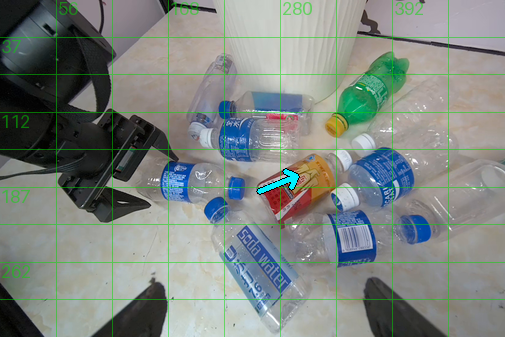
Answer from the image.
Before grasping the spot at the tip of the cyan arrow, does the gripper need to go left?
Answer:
No
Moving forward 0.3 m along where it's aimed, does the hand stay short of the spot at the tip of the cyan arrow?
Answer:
No
